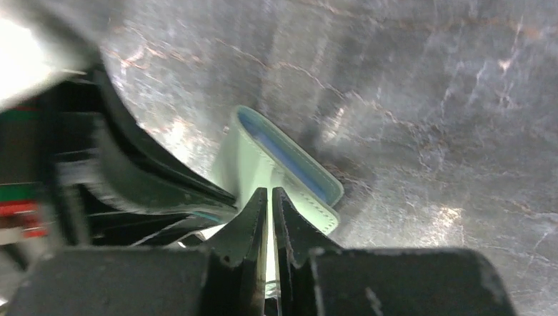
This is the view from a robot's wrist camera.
Estimate depth: point (268,149).
1) 13.2 inches
2) 6.6 inches
3) 3.3 inches
-> 2)
Can you measure point (546,154) to point (268,149)?
1) 9.2 inches
2) 2.2 inches
3) 4.5 inches
-> 3)
Depth estimate for point (487,113), please.
1) 18.1 inches
2) 4.3 inches
3) 11.2 inches
4) 7.0 inches
-> 2)
Could you estimate how far point (547,303) is from the camera?
1) 10.5 inches
2) 23.0 inches
3) 4.8 inches
-> 3)
What's the camera depth reading for point (424,160)?
1) 5.1 inches
2) 19.8 inches
3) 10.1 inches
-> 1)
From where this photo was taken, how far away is point (555,3)?
1) 3.6 inches
2) 2.1 inches
3) 6.1 inches
-> 1)
